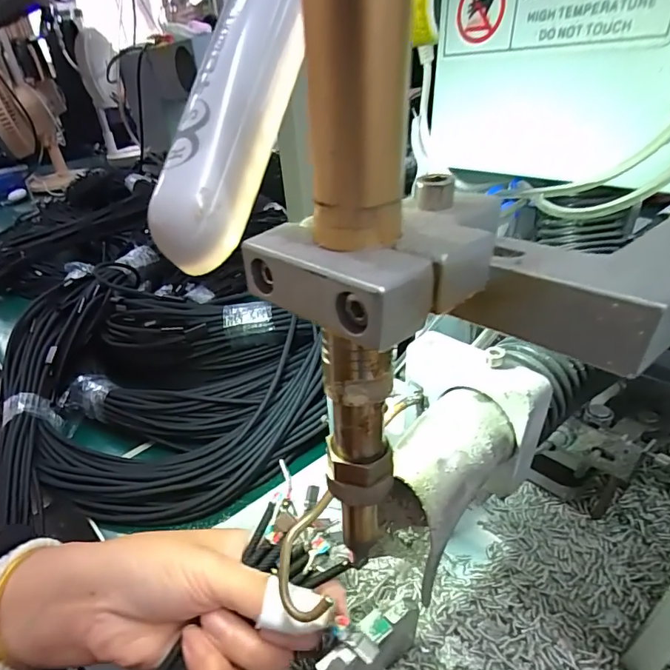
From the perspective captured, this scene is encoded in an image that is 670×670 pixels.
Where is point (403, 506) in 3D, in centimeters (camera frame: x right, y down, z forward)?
(2.5, 6.7, 17.7)

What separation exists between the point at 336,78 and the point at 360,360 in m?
0.052

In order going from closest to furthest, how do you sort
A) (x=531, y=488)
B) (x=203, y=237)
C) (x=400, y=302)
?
(x=400, y=302) → (x=203, y=237) → (x=531, y=488)

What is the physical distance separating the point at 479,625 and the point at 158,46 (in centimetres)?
135.9

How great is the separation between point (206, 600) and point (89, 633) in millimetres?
53

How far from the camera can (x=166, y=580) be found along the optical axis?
6.88 inches

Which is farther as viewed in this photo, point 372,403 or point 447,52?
point 447,52

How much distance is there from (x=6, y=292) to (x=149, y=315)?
19.37 inches

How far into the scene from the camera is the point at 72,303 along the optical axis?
43.2 centimetres

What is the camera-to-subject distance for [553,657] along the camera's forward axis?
0.205 metres

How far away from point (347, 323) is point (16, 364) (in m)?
0.401

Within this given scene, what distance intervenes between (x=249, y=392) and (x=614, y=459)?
0.231m

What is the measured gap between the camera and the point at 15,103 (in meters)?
1.354

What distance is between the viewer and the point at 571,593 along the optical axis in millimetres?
234

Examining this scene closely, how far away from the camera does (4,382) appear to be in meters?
0.357

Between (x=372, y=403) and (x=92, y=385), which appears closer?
(x=372, y=403)

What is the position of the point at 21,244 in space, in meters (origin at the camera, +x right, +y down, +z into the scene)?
(-0.514, -0.145, 0.728)

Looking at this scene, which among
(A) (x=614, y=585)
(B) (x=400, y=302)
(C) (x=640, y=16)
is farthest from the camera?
(A) (x=614, y=585)

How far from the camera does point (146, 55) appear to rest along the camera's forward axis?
4.089ft

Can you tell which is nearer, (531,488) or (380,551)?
(380,551)

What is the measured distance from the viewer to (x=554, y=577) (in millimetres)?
241

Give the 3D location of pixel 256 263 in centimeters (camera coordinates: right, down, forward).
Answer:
(-1.7, -1.4, 10.1)

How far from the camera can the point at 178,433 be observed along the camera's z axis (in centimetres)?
34.0
